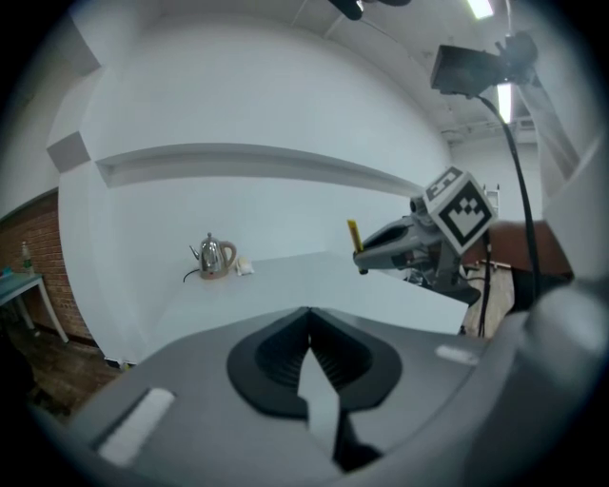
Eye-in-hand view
**Measure the point at pixel x=352, y=233 to the spot at pixel x=324, y=320, straight line.**
My estimate is 14.4 centimetres.

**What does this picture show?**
It shows a wide-angle view from a gripper facing a white table with a shiny kettle on it and a second gripper-like device to the right.

**The spot at pixel x=400, y=250 and the spot at pixel x=360, y=293: distance?**
It comes to 40.2 centimetres.

**How far away from the viewer does the point at pixel x=352, y=233 sit?**
Around 20.5 centimetres.

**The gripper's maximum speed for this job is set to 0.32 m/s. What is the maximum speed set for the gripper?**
0.32 m/s

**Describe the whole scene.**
A fisheye view looks past a gripper toward a white table in a white-walled room, with a metal kettle near the far side of the table. On the right, another gripper-like device carries a cube with black and white markers and is next to something yellow. A brick wall and part of another table are visible on the left.

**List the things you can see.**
Kettle, white table, grippers, marker cube, cables, brick wall, ceiling lights

